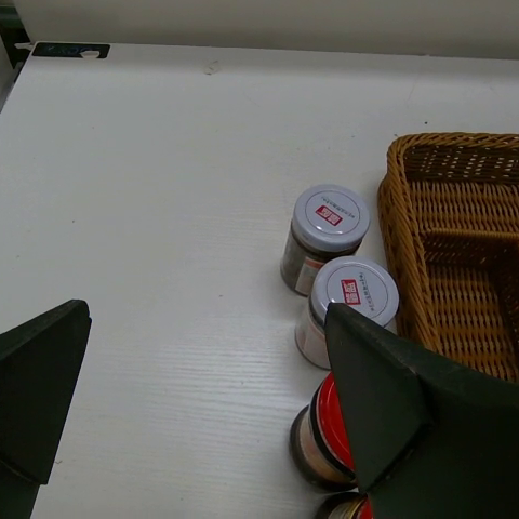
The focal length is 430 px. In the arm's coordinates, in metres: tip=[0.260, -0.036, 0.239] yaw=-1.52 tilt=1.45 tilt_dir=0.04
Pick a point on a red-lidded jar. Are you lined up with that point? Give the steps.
Red-lidded jar: at (320, 449)
Going straight down, the gripper lands at: (206, 437)
Error right in the image ≈ 0.066 m
Error up in the image ≈ -0.025 m
Image right, in the arm's axes = (cos(yaw), sin(yaw)) = (cos(-1.52), sin(-1.52)) = (0.051, -0.999)
Image up, in the arm's axes = (-sin(yaw), cos(yaw)) = (0.999, 0.051)
Move = error right * image right + error up * image up = 0.066 * (0.051, -0.999) + (-0.025) * (0.999, 0.051) = (-0.022, -0.067) m
New position = tip + move = (0.260, -0.036) + (-0.022, -0.067) = (0.238, -0.103) m
Length of the move = sqrt((-0.022)^2 + (-0.067)^2) = 0.071 m
Lined up (within 0.02 m)? 0.071 >= 0.02, so no
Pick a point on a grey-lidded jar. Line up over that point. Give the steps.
Grey-lidded jar: at (330, 222)
Going straight down, the gripper lands at: (206, 437)
Error right in the image ≈ 0.095 m
Error up in the image ≈ 0.143 m
Image right, in the arm's axes = (cos(yaw), sin(yaw)) = (cos(-1.52), sin(-1.52)) = (0.051, -0.999)
Image up, in the arm's axes = (-sin(yaw), cos(yaw)) = (0.999, 0.051)
Move = error right * image right + error up * image up = 0.095 * (0.051, -0.999) + 0.143 * (0.999, 0.051) = (0.148, -0.088) m
New position = tip + move = (0.260, -0.036) + (0.148, -0.088) = (0.408, -0.124) m
Length of the move = sqrt(0.148^2 + (-0.088)^2) = 0.172 m
Lined up already (within 0.02 m)? 0.172 >= 0.02, so no
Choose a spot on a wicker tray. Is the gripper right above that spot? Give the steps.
Wicker tray: at (471, 200)
Going straight down, the gripper lands at: (206, 437)
Error right in the image ≈ 0.285 m
Error up in the image ≈ 0.240 m
Image right, in the arm's axes = (cos(yaw), sin(yaw)) = (cos(-1.52), sin(-1.52)) = (0.051, -0.999)
Image up, in the arm's axes = (-sin(yaw), cos(yaw)) = (0.999, 0.051)
Move = error right * image right + error up * image up = 0.285 * (0.051, -0.999) + 0.240 * (0.999, 0.051) = (0.254, -0.272) m
New position = tip + move = (0.260, -0.036) + (0.254, -0.272) = (0.514, -0.308) m
Length of the move = sqrt(0.254^2 + (-0.272)^2) = 0.372 m
Lined up (within 0.02 m)? 0.372 >= 0.02, so no
